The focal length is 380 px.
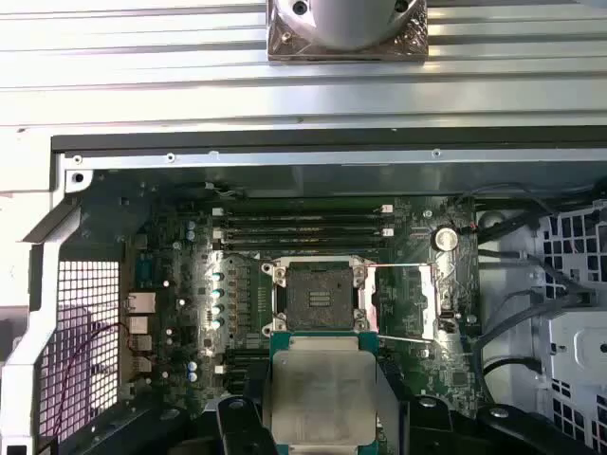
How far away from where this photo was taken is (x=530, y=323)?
1.127 feet

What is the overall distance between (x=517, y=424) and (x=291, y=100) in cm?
33.7

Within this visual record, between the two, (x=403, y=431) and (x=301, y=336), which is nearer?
(x=403, y=431)

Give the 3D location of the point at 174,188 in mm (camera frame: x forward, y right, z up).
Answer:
(297, -100, 35)

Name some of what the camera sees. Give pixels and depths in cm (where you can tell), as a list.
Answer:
- thin wire locking lever [402, 338]
- cpu cover [401, 301]: 33.4 cm

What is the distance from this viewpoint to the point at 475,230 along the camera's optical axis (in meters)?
0.324

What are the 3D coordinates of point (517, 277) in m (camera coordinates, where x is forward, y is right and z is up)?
(0.348, 0.201, -0.042)

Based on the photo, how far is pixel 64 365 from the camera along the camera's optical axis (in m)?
0.231

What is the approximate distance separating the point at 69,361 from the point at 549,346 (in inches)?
12.44

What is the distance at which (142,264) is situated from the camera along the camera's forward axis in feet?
1.090

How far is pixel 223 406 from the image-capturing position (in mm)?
110

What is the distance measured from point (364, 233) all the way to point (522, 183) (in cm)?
13.2

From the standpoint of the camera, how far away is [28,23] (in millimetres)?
383

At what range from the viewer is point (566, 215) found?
0.309m

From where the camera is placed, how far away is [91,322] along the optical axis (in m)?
0.264

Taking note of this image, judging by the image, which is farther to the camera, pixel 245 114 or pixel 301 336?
pixel 245 114

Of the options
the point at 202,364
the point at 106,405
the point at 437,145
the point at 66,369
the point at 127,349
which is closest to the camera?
the point at 437,145

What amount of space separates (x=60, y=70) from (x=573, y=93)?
1.684 ft
